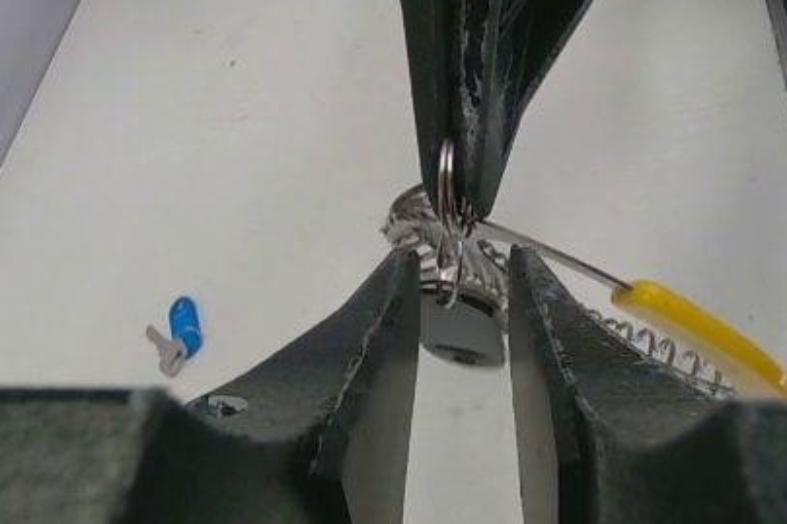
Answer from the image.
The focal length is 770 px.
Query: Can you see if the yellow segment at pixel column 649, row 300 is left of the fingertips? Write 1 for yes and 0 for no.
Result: 0
